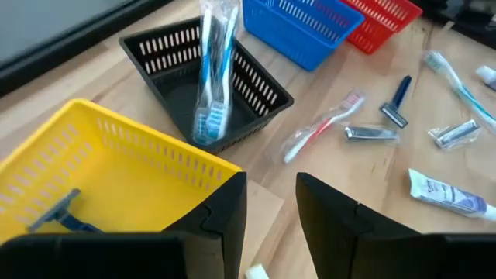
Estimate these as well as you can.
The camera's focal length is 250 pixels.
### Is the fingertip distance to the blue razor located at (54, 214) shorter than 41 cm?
Yep

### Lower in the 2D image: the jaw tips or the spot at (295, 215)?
The spot at (295, 215)

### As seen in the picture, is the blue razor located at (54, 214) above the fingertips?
Nope

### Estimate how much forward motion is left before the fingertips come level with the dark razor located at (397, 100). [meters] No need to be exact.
About 0.26 m

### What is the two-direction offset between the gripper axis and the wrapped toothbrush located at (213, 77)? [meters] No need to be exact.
Left 0.05 m, then up 0.03 m

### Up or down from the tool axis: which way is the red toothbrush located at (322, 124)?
Down

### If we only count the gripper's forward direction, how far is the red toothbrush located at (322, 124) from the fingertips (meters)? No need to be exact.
About 0.20 m

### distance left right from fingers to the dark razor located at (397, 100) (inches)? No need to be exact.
Right 8 in

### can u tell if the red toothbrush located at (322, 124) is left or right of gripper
Right

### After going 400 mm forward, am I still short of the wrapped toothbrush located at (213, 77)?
Nope

